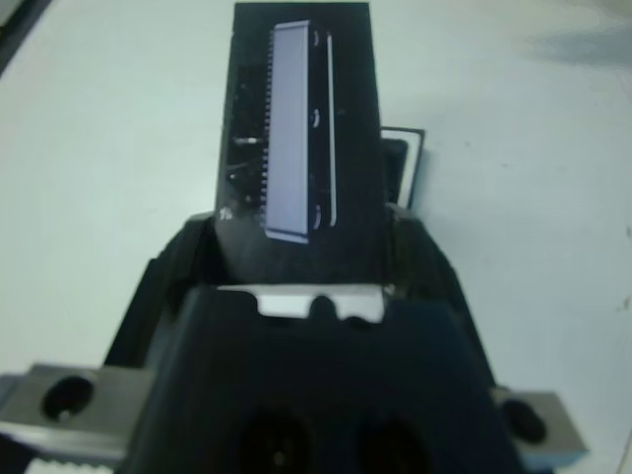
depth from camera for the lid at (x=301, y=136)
Approximately 0.104 m.
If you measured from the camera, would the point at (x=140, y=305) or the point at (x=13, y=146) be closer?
Should be the point at (x=140, y=305).
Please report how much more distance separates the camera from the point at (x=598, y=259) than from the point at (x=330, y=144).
Roughly 0.095 m.
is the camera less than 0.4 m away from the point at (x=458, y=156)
yep
